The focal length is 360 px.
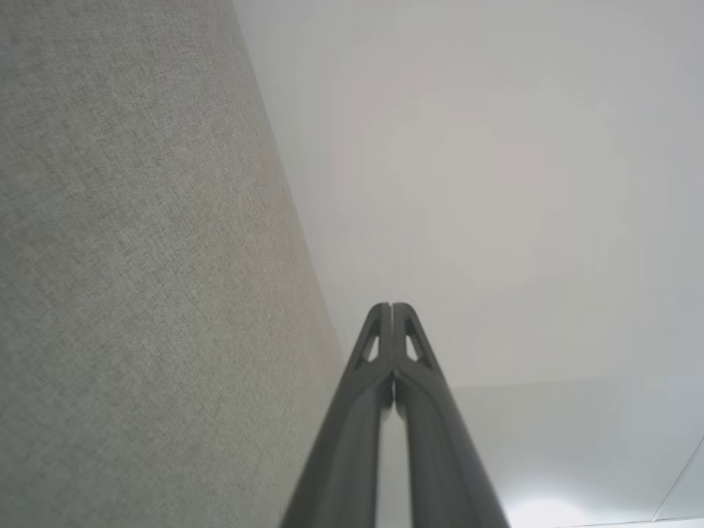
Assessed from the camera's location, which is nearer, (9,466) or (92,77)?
(9,466)

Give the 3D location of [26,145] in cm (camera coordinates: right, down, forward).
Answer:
(-11.9, -4.3, 13.9)

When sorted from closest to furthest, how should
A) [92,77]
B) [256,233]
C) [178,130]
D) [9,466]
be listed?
[9,466] < [92,77] < [178,130] < [256,233]

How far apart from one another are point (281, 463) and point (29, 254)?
0.240 metres

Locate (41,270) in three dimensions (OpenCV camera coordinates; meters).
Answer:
(-0.113, 0.002, 0.141)

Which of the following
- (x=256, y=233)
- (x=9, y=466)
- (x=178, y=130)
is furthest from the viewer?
(x=256, y=233)

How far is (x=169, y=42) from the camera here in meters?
0.221

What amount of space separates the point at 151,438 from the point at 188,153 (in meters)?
0.157

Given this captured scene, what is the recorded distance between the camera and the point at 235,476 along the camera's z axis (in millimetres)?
242

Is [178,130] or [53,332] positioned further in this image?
[178,130]

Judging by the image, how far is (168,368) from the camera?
0.194 m

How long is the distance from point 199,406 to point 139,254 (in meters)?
0.092

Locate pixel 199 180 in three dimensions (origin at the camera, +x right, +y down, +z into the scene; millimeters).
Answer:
(-94, -52, 232)

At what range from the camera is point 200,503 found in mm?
211

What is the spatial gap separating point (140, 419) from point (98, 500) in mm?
33

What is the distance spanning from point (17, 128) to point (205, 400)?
157 millimetres

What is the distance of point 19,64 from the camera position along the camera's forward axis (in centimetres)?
13.7

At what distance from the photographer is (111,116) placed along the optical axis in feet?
0.575

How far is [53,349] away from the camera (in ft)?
0.470

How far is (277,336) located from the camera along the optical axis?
31.3 centimetres

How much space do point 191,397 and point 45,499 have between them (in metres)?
0.076

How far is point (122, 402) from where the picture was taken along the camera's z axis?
0.554ft

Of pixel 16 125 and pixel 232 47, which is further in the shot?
pixel 232 47
